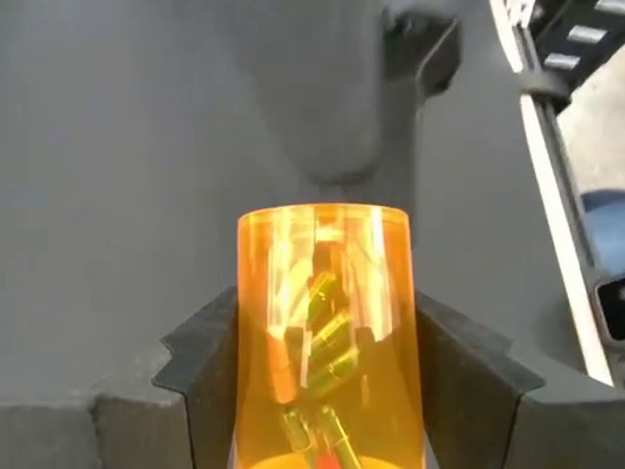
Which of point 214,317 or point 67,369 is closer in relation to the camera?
point 214,317

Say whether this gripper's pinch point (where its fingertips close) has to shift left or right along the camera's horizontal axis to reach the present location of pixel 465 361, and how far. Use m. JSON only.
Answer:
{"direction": "right", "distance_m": 0.024}

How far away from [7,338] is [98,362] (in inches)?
2.10

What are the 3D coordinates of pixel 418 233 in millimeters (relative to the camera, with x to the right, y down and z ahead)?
(75, 0, 308)

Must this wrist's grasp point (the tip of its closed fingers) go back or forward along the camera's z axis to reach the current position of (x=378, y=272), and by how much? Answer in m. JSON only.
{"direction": "back", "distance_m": 0.027}

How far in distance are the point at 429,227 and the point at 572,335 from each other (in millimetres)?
120

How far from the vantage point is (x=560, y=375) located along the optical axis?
0.215 feet

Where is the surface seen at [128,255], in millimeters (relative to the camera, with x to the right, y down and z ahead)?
(-116, 14, 258)

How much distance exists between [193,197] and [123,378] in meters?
0.235

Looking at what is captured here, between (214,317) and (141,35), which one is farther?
(141,35)

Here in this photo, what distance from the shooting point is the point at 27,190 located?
0.858 ft

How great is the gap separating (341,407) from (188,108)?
28.8 centimetres

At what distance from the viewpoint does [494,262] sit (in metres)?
0.312

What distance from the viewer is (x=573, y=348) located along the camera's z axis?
295 mm

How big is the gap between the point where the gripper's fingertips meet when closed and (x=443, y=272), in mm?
209

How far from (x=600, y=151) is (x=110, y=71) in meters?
1.772

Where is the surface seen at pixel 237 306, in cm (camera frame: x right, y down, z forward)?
(-1.6, 1.6, 9.1)

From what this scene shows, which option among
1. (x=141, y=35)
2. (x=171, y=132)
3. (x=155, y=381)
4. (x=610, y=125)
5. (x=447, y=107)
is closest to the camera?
(x=155, y=381)

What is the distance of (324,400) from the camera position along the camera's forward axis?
0.076 metres

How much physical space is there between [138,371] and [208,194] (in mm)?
235

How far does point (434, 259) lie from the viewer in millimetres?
302

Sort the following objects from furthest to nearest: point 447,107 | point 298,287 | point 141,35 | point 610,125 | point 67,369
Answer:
point 610,125 → point 447,107 → point 141,35 → point 67,369 → point 298,287

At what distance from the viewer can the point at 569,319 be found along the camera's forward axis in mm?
304

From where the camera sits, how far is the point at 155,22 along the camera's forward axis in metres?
0.347

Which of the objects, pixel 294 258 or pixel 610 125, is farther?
pixel 610 125

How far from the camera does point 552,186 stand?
1.164 feet

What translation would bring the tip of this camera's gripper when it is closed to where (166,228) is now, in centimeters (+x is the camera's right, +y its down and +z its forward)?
(-9.8, -2.4, 16.1)
